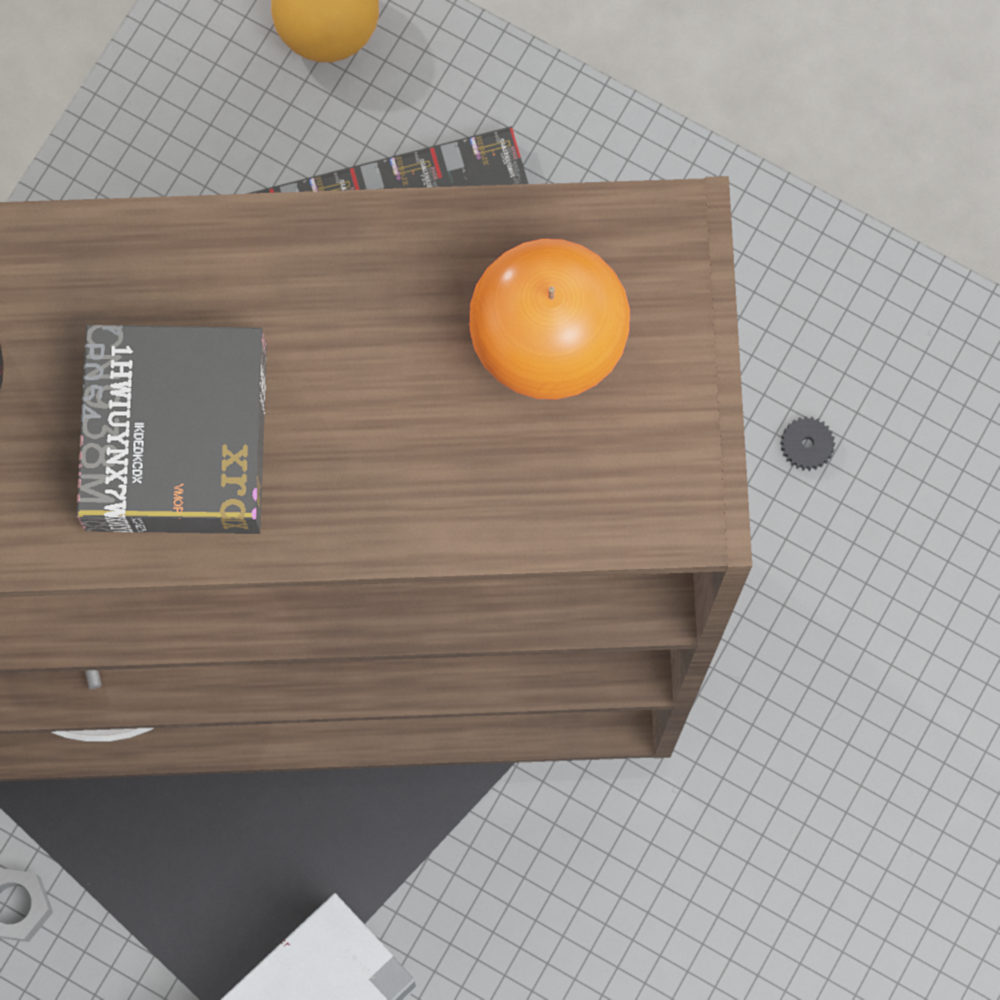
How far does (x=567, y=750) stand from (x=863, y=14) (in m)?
1.172

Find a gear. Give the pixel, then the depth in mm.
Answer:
(812, 434), 1757 mm

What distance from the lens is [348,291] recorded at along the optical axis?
4.033 feet

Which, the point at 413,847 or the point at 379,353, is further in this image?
the point at 413,847

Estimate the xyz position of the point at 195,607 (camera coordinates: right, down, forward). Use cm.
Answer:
(-14.5, 5.1, 137.3)

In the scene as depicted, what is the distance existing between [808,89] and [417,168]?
947 millimetres

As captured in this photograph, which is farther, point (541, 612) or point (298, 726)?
point (298, 726)

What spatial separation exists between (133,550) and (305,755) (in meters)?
0.521

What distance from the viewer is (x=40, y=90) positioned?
2.648m

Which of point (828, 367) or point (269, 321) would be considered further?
point (828, 367)

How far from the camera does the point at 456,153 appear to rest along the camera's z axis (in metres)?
1.787

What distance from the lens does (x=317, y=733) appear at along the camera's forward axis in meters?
1.708

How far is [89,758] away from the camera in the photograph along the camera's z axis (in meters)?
1.703

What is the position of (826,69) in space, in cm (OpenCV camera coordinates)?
(30.0, -39.6, 265.8)

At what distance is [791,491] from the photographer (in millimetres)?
1755

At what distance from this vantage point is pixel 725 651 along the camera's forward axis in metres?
1.732

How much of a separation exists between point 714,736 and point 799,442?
0.187 metres

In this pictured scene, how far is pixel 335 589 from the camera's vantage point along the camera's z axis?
4.512 feet
